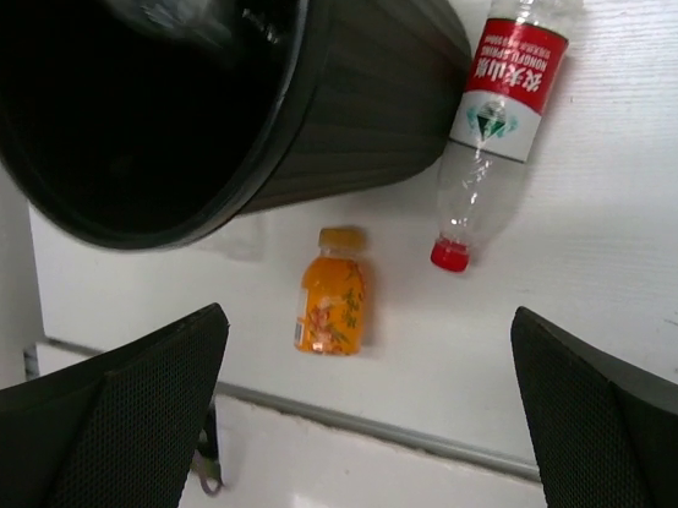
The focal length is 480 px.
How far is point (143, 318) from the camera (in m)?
0.65
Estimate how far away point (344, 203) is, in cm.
47.9
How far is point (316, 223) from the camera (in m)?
0.50
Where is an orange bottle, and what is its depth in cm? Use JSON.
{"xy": [329, 323], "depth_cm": 43.1}
